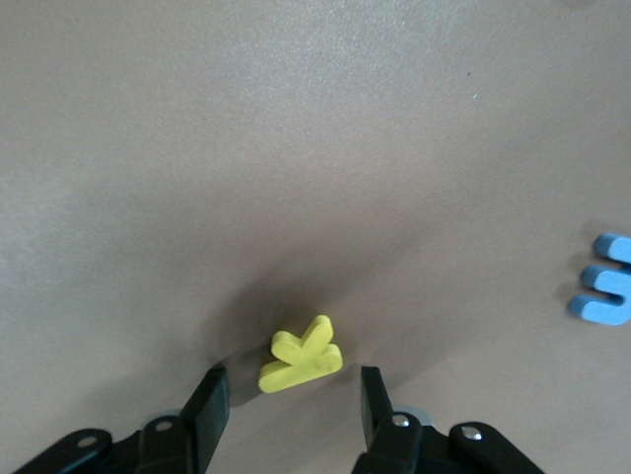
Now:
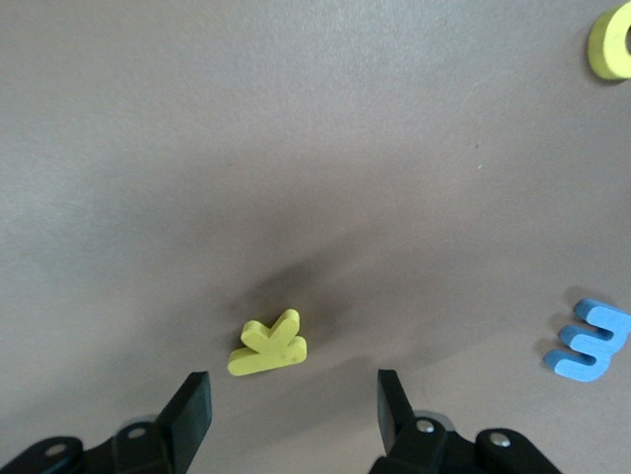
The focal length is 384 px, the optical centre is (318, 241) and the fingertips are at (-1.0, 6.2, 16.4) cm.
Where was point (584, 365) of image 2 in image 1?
[613, 306]
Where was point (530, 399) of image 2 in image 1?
[559, 355]
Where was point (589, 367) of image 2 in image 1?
[618, 308]
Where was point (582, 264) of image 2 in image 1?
[595, 195]
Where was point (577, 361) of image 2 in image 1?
[604, 303]
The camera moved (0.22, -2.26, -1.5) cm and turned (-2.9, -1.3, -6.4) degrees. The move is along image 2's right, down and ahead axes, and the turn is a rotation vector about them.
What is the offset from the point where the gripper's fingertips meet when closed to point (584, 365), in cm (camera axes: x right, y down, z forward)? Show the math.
Match in image 1: (613, 306)
Lens distortion: small
With the camera's turn undone = (613, 306) rotated by (2.9, 1.3, 6.4) degrees = (616, 320)
Disparity in y = 320 - 365 = -45 px
Pixels from centre = 320 - 241 = 79 px
Depth = (focal length * move down - pixels from centre * move ahead) / disparity = (384 * (-2.26) - 79 * (-1.5)) / (-45) = (-867.84 - (-118.5)) / (-45) = -749.34 / (-45) = 16.7 cm
Right of the camera ~ 11.7 cm
Down from the camera ~ 5.5 cm
From the fingertips = (right, down, depth) - fingertips = (11.7, 5.5, 16.7) - (-1.0, 6.2, 16.4) = (12.7, -0.7, 0.3) cm
Between the fingers? no
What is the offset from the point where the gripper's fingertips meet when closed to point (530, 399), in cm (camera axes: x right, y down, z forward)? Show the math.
Match in image 1: (559, 355)
Lens distortion: small
With the camera's turn undone = (559, 355) rotated by (2.9, 1.3, 6.4) degrees = (554, 362)
Disparity in y = 362 - 399 = -37 px
Pixels from centre = 362 - 241 = 121 px
Depth = (focal length * move down - pixels from centre * move ahead) / disparity = (384 * (-2.26) - 121 * (-1.5)) / (-37) = (-867.84 - (-181.5)) / (-37) = -686.34 / (-37) = 18.5 cm
Right of the camera ~ 10.4 cm
Down from the camera ~ 7.7 cm
From the fingertips = (right, down, depth) - fingertips = (10.4, 7.7, 18.5) - (-1.0, 6.2, 16.4) = (11.4, 1.5, 2.1) cm
Between the fingers? no
